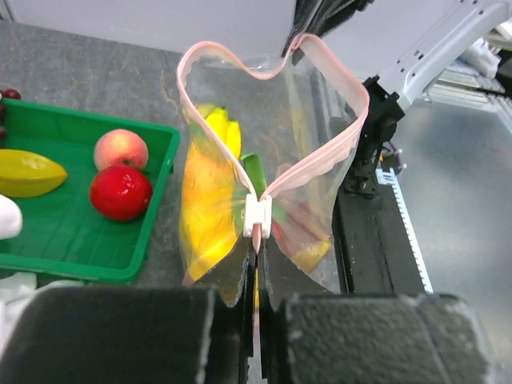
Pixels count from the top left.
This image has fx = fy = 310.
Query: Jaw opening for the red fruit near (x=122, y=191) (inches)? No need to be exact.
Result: roughly 3 in
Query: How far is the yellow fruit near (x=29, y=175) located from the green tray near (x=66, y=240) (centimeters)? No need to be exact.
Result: roughly 10 cm
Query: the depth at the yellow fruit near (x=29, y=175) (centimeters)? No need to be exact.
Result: roughly 40 cm
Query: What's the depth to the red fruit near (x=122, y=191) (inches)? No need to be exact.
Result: roughly 15 in
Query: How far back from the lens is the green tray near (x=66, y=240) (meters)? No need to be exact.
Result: roughly 0.40 m
